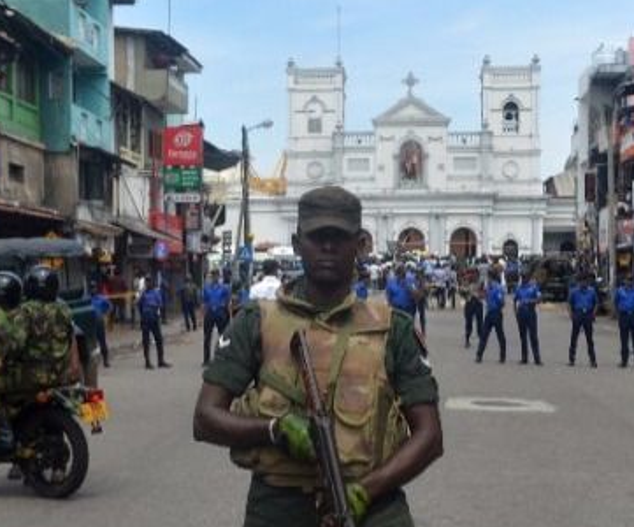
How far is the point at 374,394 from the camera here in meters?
3.66

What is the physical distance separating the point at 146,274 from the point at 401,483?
147 feet

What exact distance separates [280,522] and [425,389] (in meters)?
0.56

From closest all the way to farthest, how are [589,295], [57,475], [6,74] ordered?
[57,475] < [589,295] < [6,74]

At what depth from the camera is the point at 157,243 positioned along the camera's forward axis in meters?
46.8

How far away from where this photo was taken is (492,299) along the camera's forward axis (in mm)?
23868

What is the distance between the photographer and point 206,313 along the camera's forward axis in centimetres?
2364

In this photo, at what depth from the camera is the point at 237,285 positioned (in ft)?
123

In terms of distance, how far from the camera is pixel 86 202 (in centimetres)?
4020

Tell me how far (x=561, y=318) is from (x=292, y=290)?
43011mm

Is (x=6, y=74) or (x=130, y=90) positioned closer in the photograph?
(x=6, y=74)

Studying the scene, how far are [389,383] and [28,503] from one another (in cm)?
644

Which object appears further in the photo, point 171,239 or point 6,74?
point 171,239

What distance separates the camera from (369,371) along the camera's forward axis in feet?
12.0

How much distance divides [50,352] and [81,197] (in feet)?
104

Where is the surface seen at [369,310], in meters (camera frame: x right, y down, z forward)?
(0.15, 0.13, 3.79)

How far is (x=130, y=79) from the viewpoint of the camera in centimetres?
4808

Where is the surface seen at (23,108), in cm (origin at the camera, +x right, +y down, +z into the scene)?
(-791, -419, 3586)

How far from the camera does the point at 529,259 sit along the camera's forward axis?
75.4 metres

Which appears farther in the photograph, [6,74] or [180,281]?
[180,281]

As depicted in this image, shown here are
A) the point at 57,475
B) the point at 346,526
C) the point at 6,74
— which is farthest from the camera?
the point at 6,74

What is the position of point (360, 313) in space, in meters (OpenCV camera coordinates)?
(0.12, 0.14, 3.76)

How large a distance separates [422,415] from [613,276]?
1971 inches
